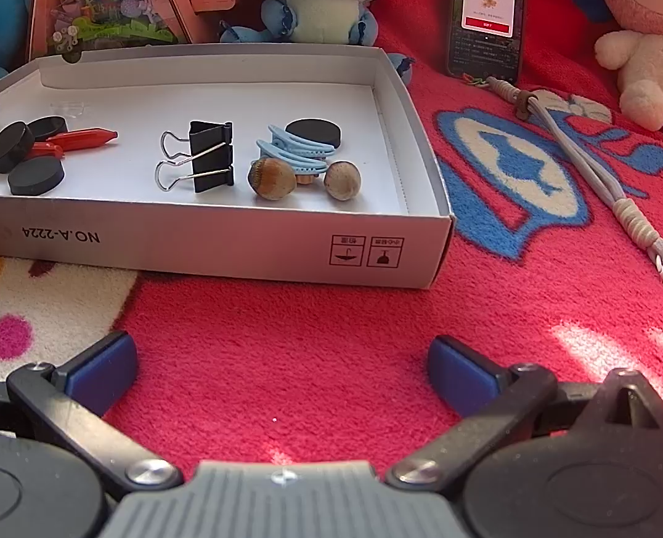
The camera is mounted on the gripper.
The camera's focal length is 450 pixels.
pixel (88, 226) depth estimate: 6.1 inches
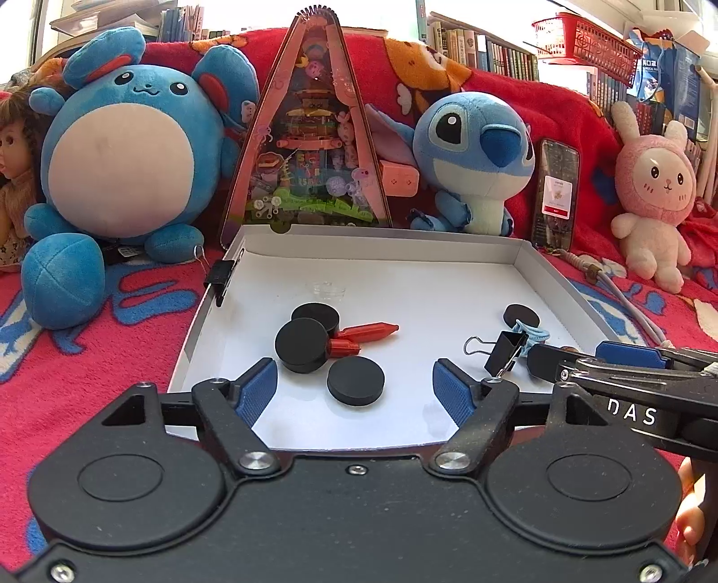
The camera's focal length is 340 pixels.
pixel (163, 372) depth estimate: 6.9 inches
